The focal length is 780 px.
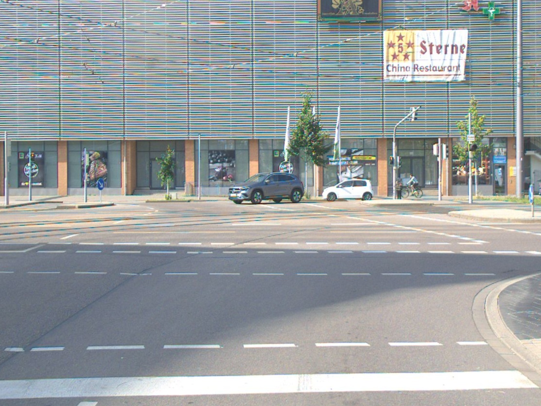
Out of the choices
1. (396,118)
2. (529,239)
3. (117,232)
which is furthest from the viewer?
(396,118)

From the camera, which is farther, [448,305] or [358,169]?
[358,169]

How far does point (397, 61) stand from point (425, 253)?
167 feet

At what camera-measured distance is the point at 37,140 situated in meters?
65.9

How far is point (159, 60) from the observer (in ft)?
213

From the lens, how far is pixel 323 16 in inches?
2512

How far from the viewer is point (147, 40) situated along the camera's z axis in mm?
65340

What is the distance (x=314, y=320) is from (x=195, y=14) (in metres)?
59.0

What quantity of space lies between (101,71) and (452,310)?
59423 millimetres

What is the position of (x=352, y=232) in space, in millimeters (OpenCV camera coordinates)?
(2050, 700, 19514)

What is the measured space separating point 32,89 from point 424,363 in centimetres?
6339

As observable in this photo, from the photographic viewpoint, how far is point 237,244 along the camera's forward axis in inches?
648

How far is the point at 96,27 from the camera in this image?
65.5 meters

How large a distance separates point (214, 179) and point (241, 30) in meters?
12.0

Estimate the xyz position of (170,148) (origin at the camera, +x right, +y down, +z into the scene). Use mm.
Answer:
(-7101, -3707, 55898)

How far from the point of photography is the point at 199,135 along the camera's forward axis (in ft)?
213

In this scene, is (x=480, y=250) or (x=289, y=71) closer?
(x=480, y=250)

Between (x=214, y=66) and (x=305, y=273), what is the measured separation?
54181 mm

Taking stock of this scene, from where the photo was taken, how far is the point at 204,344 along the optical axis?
7.18 m

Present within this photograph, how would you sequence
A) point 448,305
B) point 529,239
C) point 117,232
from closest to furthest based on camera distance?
point 448,305 < point 529,239 < point 117,232

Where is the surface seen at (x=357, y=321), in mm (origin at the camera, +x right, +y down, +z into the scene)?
(918, 1193, 8324)

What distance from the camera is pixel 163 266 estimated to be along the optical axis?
12974 mm

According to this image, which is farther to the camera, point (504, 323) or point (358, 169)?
point (358, 169)
